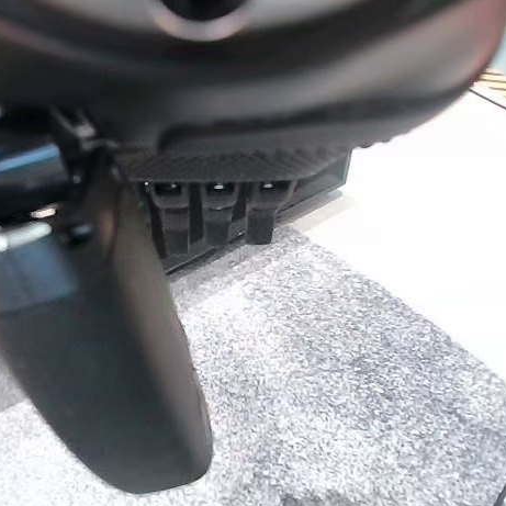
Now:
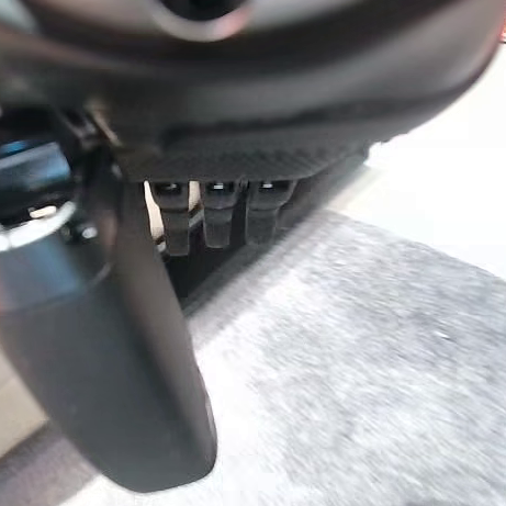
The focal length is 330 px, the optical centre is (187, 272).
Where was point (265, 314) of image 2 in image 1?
[196, 324]
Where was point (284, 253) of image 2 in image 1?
[234, 262]
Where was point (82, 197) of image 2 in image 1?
on the gripper
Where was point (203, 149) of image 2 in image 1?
on the gripper
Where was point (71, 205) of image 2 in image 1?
moved
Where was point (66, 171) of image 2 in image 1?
moved
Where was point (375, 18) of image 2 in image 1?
on the gripper
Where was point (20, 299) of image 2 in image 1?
on the gripper
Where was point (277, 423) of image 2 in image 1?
hidden
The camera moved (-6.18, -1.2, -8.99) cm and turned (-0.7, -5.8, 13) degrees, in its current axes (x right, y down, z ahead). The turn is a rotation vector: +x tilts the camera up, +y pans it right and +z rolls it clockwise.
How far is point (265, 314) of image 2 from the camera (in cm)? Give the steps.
Match in image 1: (196, 324)
Lens distortion: small
With the camera's turn undone = (196, 324) rotated by (0.7, 5.8, -13) degrees = (240, 313)
Shift in x = 240 - 265 = -25 px
Pixels from centre = 240 - 187 = 53 px
Depth = (focal length * move right - pixels from centre * move ahead) / shift = (330 * (-6.18) - 53 * (-8.99)) / (-25) = (-2039.4 - (-476.47)) / (-25) = -1562.93 / (-25) = 62.5 cm
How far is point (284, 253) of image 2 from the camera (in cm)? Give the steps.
Match in image 1: (234, 262)
Lens distortion: small
With the camera's turn undone = (234, 262) rotated by (0.7, 5.8, -13) degrees = (264, 243)
Shift in x = 264 - 284 = -20 px
Pixels from centre = 264 - 187 = 77 px
Depth = (focal length * move right - pixels from centre * move ahead) / shift = (330 * (-6.18) - 77 * (-8.99)) / (-20) = (-2039.4 - (-692.23)) / (-20) = -1347.17 / (-20) = 67.4 cm
